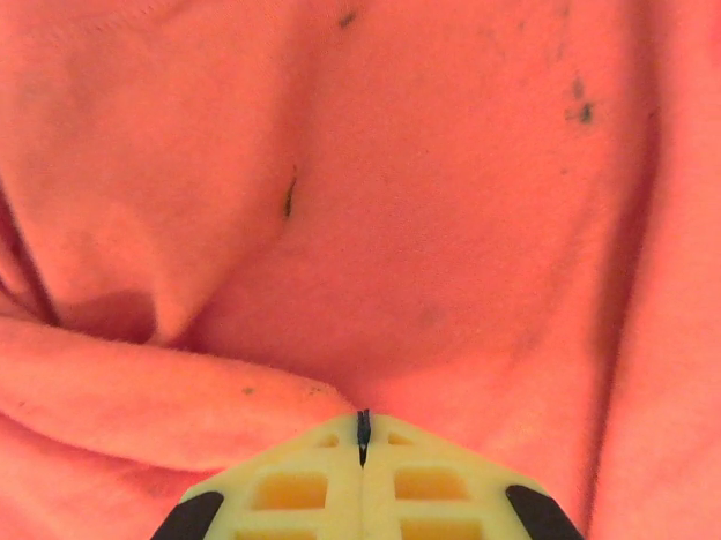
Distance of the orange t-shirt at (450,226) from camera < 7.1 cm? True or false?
false
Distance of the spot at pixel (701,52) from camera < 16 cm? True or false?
true
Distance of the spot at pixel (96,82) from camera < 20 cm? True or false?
true
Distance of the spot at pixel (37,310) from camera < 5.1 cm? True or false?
false
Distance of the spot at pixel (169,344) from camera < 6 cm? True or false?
false
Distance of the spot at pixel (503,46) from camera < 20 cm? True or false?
true
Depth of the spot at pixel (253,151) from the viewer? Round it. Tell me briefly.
Roughly 12 cm from the viewpoint.
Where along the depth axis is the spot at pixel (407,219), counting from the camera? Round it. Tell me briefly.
12 cm.
